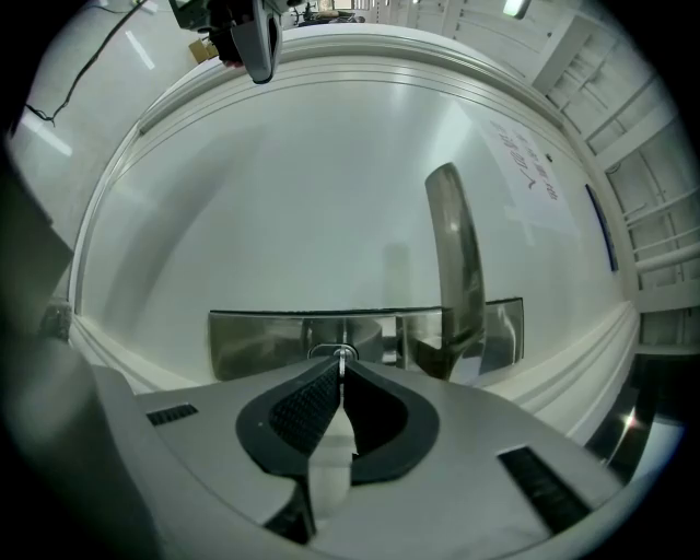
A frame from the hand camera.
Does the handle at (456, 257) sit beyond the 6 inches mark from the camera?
no
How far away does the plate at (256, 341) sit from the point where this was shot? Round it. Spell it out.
five inches
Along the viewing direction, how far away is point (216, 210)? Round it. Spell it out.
six inches
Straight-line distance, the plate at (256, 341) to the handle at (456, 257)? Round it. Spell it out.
six inches
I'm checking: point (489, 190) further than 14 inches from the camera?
no
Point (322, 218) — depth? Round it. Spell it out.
six inches
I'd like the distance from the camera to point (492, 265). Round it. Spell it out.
six inches
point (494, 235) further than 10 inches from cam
no
